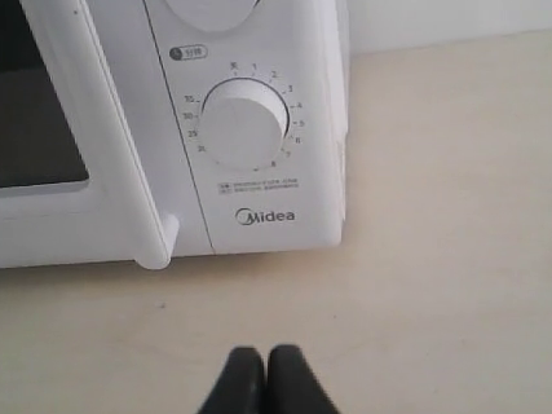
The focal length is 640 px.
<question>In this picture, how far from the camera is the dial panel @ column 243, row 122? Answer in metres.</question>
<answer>Close to 0.323 m.</answer>
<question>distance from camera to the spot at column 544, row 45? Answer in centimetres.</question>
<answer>About 60.5 cm from the camera.</answer>
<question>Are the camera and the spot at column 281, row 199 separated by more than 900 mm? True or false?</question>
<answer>false</answer>
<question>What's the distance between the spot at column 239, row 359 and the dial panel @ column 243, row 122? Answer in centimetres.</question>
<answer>Somewhere around 22.4 cm.</answer>
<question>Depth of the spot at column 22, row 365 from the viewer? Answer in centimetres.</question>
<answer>Close to 37.5 cm.</answer>
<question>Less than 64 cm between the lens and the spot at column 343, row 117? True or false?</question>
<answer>true</answer>
